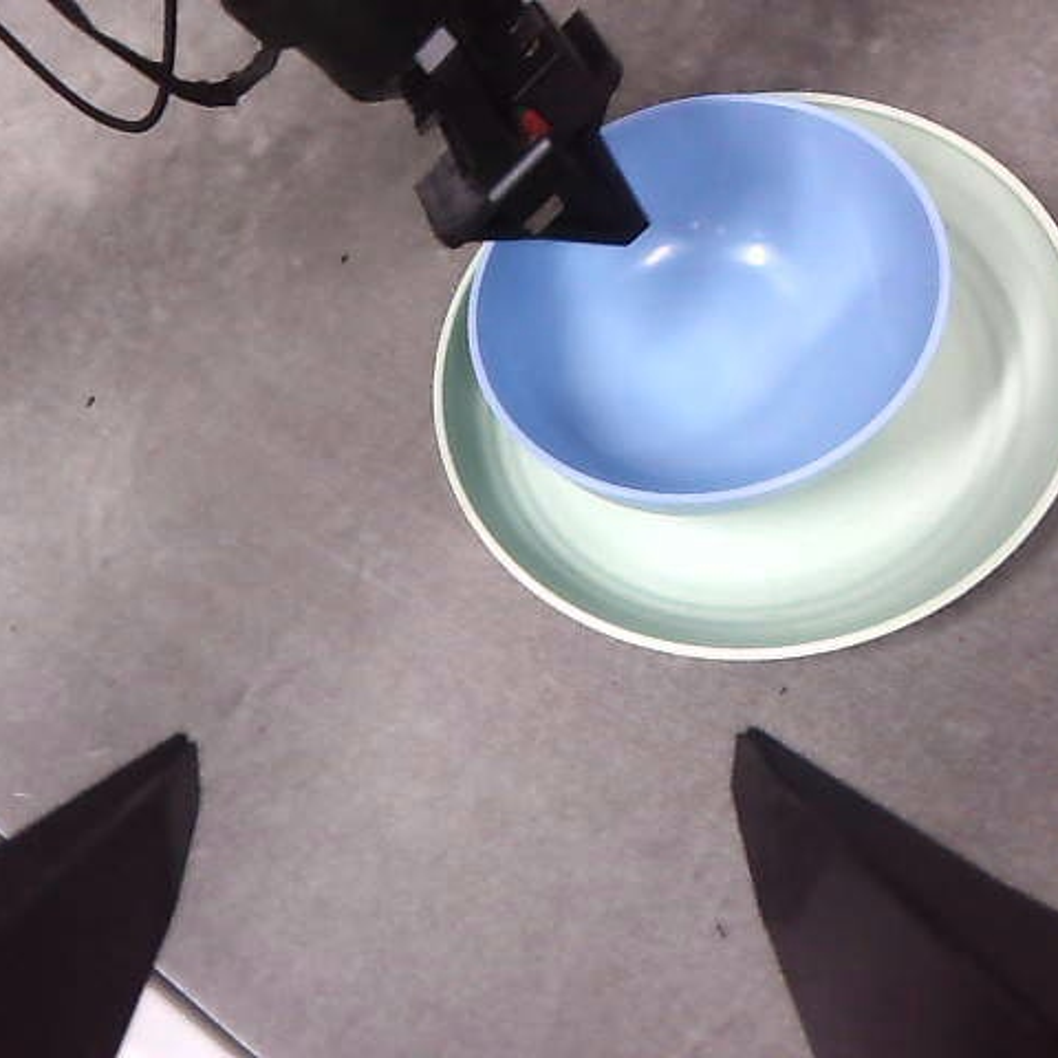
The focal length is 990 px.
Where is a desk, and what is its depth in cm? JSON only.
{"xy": [184, 444], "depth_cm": 39.6}
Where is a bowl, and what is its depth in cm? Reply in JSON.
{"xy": [710, 309], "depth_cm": 35.4}
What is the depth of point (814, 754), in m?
0.293
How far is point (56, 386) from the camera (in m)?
0.425
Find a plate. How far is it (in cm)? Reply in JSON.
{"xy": [803, 563], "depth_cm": 31.2}
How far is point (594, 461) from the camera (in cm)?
32.6
